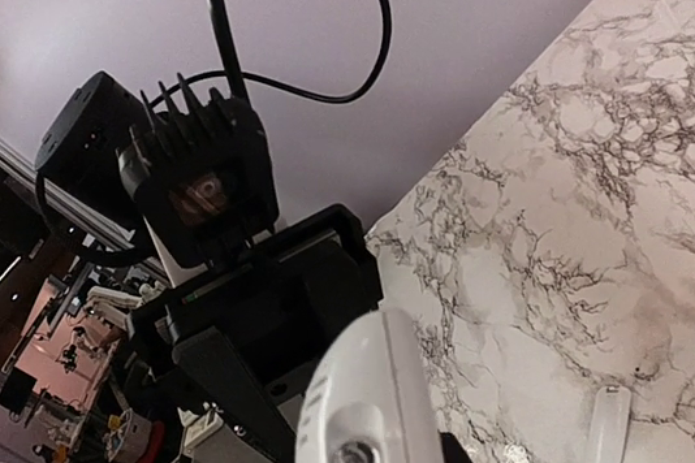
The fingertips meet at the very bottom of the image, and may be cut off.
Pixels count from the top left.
What's the along-axis gap between the gripper tips and the small white battery cover seen at (611,412)? No need to be exact. Answer: Still 110mm.
Say whether the arm needs to shift left or right to align with the small white battery cover seen at (611,412). Answer: Right for the small white battery cover seen at (611,412).
